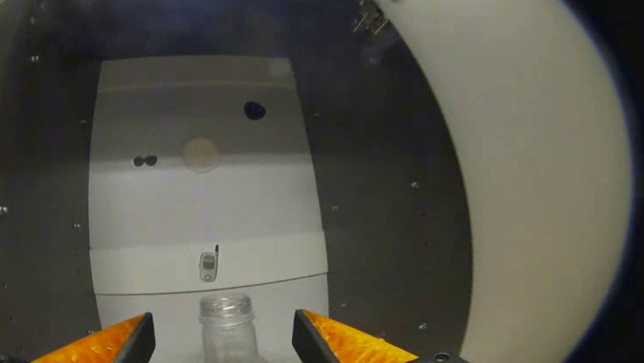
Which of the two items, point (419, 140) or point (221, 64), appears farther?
point (221, 64)

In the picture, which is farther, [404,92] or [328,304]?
[328,304]

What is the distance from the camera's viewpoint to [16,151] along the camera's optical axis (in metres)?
0.12

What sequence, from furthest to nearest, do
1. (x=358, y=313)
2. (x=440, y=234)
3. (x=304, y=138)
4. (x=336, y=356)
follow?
(x=304, y=138)
(x=358, y=313)
(x=440, y=234)
(x=336, y=356)

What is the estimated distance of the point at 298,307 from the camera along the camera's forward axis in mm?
387

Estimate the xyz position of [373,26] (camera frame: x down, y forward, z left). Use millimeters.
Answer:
(-189, 263, -72)

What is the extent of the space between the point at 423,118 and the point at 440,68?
5.4 centimetres

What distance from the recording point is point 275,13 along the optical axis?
346 mm

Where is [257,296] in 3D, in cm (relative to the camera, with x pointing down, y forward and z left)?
(18.7, 36.3, 8.3)

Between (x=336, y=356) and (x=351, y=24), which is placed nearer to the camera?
(x=336, y=356)

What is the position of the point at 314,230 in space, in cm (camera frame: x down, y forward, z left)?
(8.6, 43.1, 1.0)

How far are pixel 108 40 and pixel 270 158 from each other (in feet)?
1.13

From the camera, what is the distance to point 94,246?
0.27m

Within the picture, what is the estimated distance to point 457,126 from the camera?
0.20 m

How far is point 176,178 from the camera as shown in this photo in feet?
1.16

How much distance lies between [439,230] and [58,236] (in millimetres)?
371

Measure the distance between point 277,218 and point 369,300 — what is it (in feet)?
0.62

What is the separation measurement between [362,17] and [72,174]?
0.41 metres

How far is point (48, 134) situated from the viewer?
171 mm

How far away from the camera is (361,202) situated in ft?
1.12

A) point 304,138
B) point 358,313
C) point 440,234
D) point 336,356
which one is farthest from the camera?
point 304,138

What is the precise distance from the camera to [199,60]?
41.9 cm

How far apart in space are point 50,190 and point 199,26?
1.109 ft
